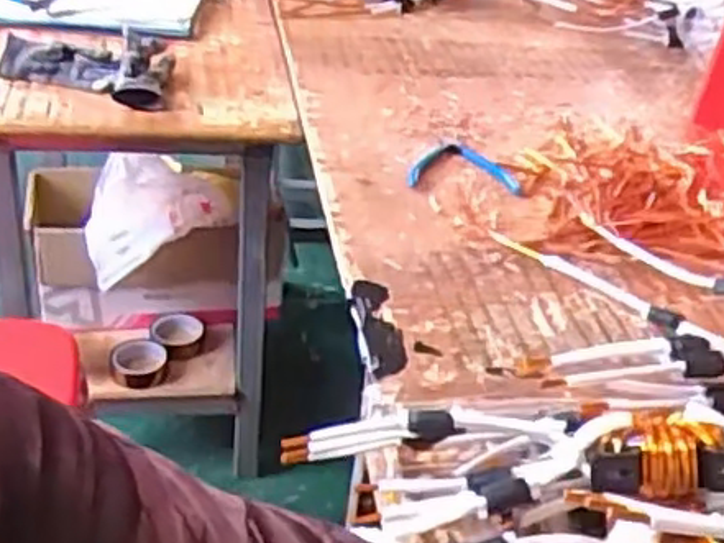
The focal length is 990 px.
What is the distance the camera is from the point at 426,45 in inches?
56.27

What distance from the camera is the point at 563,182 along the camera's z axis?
1081 mm

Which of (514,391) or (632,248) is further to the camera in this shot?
(632,248)

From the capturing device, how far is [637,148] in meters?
1.179

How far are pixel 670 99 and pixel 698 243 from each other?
0.434m

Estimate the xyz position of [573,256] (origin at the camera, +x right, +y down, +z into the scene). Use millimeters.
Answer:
(208, -14, 966)

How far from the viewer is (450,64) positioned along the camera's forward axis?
1383mm

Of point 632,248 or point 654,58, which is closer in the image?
point 632,248

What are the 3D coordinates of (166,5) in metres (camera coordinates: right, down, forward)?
(-0.306, -0.417, 1.558)

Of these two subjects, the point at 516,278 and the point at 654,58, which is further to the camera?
the point at 654,58

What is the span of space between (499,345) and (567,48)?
775 millimetres

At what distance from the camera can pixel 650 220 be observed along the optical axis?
40.08 inches

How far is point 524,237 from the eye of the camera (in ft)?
3.259

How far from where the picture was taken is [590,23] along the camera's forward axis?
152.8 cm

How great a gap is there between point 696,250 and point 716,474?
0.427m

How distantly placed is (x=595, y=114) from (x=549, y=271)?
39.1cm

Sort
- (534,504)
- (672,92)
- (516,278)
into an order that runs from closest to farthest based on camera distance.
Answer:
(534,504)
(516,278)
(672,92)

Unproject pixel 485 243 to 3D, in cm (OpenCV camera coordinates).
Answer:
(12.2, -2.7, 97.2)

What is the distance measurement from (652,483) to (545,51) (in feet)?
3.140

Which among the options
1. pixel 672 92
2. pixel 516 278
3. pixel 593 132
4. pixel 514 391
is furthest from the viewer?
pixel 672 92

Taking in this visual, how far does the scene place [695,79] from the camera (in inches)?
57.09

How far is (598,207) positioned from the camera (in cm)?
103.2

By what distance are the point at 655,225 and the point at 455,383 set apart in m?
0.350
